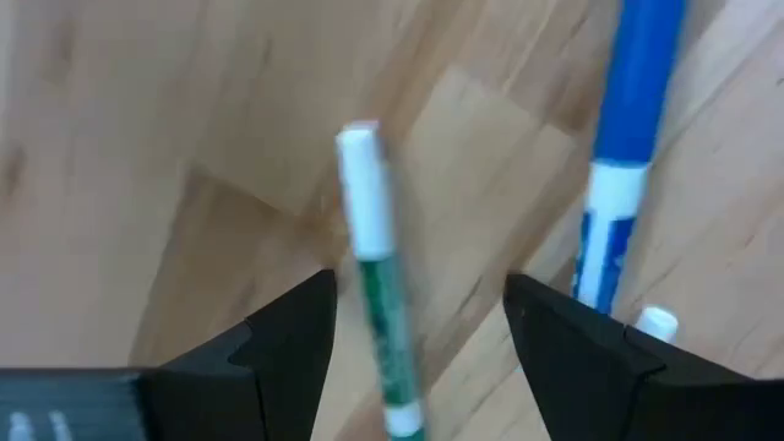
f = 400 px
[request] Rejecting the object shown lower in the frame, which of the green marker at (373, 282) or the blue marker at (622, 159) would be chosen?
[reply] the blue marker
[request] After mirroring the image left-to-right, would the green marker at (373, 282) sit to the left or right of the blue marker at (622, 159)?
[reply] right
[request] To push the green marker at (373, 282) closer to the blue marker at (622, 159), which way in the camera image should the gripper shove it, left or right?
[reply] right
